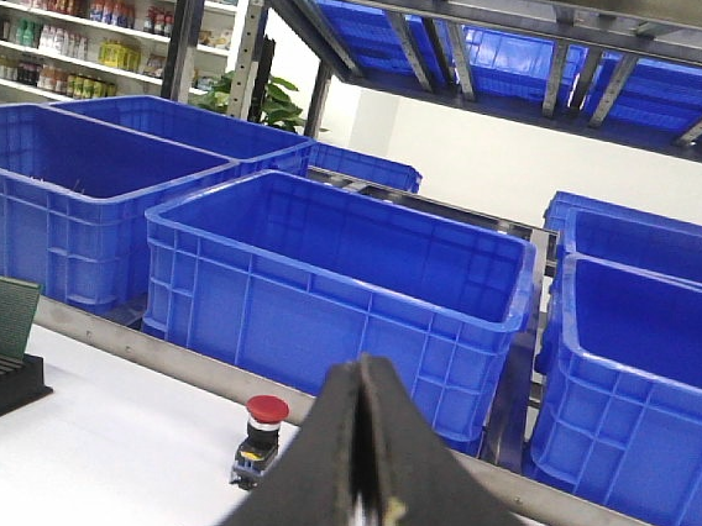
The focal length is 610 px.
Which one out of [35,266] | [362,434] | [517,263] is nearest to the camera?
[362,434]

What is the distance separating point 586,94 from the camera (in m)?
2.01

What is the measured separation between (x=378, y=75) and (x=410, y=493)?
8.437ft

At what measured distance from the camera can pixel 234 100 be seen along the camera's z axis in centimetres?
187.6

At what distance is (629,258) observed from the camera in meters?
1.09

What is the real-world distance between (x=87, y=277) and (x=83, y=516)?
337 mm

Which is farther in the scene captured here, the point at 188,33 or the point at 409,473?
the point at 188,33

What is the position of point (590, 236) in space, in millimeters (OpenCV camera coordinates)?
(431, -48, 1104)

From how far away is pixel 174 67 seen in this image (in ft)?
4.97

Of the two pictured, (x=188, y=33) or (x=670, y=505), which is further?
(x=188, y=33)

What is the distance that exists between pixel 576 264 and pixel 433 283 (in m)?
0.20

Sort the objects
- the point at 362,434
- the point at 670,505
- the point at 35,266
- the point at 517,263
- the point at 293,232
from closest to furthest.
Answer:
the point at 362,434 → the point at 670,505 → the point at 35,266 → the point at 517,263 → the point at 293,232

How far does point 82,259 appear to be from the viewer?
73.0cm

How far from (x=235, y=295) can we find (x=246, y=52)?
135.8 centimetres

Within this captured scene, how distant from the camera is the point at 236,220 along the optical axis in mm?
882

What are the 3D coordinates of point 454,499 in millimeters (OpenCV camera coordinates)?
(12, 27, 71)

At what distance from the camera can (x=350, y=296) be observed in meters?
0.62

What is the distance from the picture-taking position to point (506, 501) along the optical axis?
62.3 cm

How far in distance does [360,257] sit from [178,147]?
35.5 centimetres

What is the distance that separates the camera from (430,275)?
910 millimetres

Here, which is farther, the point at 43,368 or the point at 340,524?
the point at 43,368

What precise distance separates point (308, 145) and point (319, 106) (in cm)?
133.9

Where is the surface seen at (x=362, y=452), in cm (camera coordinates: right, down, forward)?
(0.2, 2.9, 9.6)
